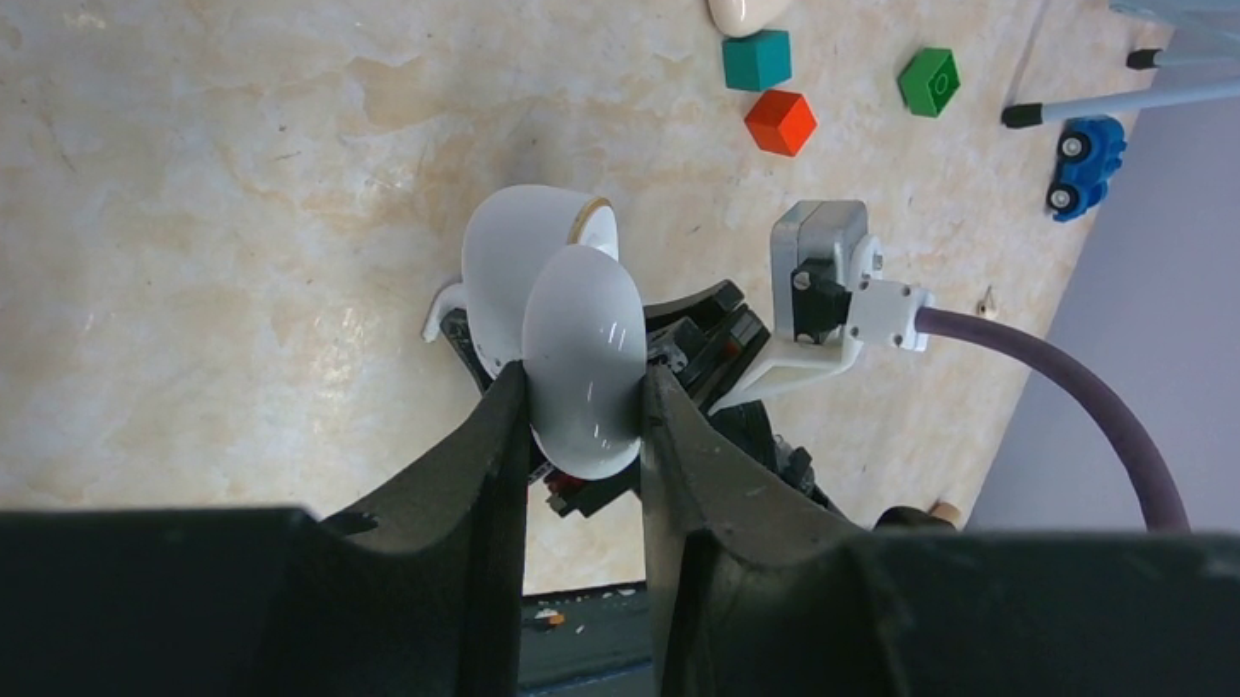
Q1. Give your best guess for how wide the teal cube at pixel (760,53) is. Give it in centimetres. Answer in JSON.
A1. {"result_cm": 3.4}

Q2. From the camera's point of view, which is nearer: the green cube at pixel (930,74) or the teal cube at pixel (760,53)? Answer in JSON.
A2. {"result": "teal cube"}

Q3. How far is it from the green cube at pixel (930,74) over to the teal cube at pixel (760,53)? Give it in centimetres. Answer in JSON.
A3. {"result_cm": 17.2}

